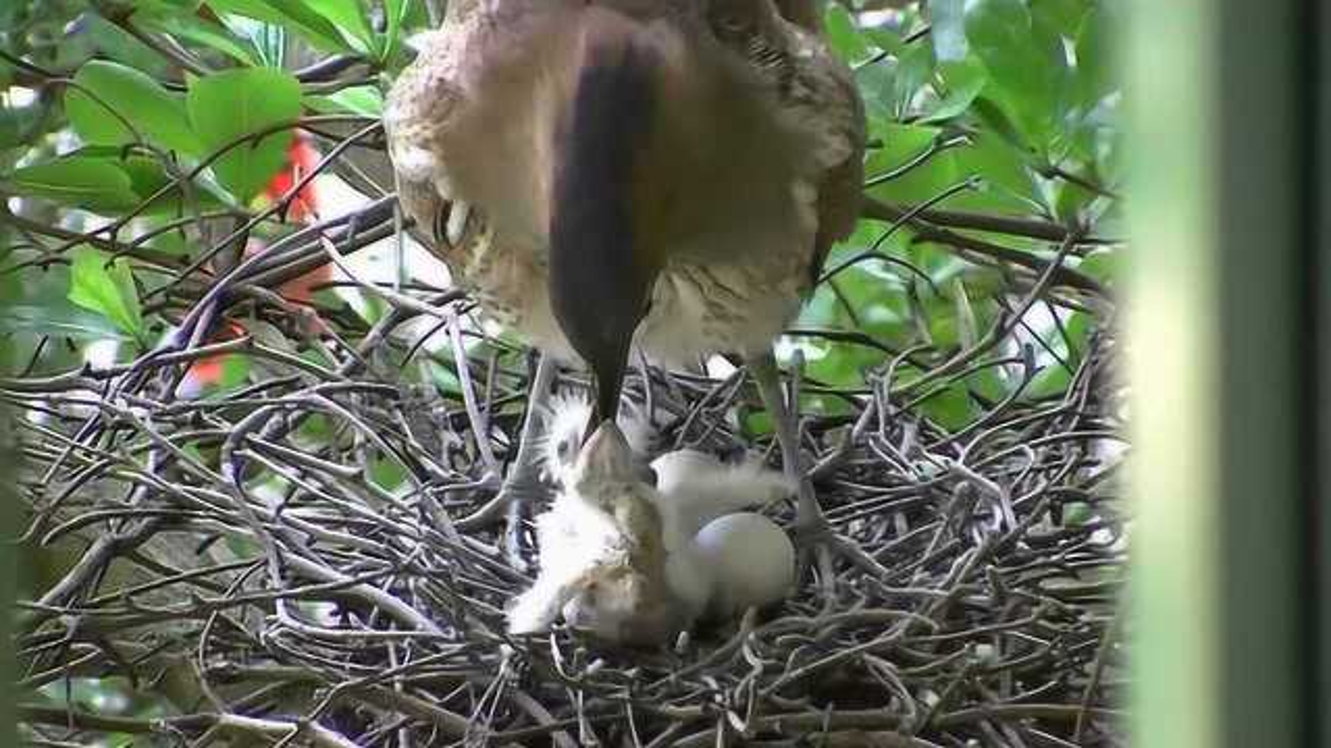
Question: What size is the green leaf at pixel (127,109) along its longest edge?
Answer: 2.3 in

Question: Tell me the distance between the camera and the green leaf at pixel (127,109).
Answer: 45.2 in

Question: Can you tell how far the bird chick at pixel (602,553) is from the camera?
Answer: 42.5 in

